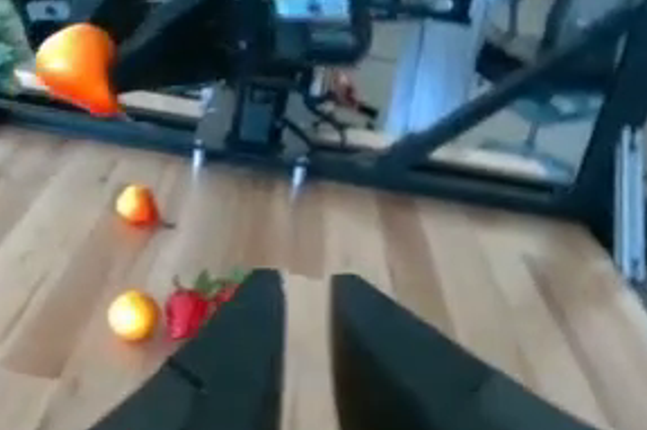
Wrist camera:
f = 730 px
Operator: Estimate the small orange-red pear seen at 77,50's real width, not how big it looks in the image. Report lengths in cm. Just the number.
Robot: 2.8
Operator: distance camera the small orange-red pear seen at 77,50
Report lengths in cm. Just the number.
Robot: 27.3
